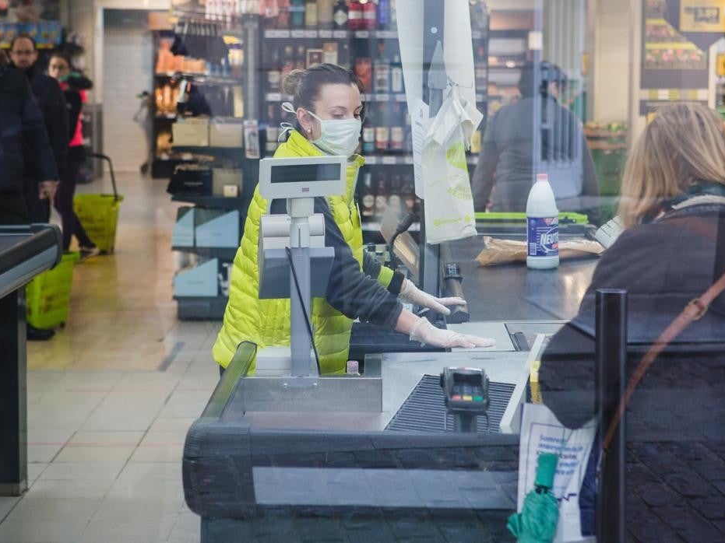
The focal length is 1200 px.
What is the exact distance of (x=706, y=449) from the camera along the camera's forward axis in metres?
2.31

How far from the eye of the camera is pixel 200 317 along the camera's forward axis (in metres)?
6.61

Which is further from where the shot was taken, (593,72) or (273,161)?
(593,72)

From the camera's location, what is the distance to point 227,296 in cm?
652

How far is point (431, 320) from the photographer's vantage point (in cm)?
306

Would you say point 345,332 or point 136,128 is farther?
point 136,128

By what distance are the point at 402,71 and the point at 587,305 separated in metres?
1.37

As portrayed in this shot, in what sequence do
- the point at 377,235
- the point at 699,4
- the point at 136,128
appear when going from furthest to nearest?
the point at 136,128
the point at 699,4
the point at 377,235

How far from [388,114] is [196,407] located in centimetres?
215

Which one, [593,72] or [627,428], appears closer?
[627,428]

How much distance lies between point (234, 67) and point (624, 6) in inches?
77.3

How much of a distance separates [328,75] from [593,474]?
1312 mm

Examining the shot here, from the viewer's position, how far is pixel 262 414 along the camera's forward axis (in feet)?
7.87

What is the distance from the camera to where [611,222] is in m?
2.72

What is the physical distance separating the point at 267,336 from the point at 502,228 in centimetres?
101

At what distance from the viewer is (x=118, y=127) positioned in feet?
26.4

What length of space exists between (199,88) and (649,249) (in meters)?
4.13

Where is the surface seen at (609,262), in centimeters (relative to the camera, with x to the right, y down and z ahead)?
(48, -2, 231)

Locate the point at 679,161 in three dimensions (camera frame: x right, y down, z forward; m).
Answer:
(0.60, -0.21, 2.27)

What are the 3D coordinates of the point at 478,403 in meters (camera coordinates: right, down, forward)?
(0.22, 0.25, 2.27)

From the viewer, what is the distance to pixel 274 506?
2.24 m

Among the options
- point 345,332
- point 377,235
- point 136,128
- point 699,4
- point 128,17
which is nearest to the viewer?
point 345,332

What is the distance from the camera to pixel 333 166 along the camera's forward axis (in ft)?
8.25
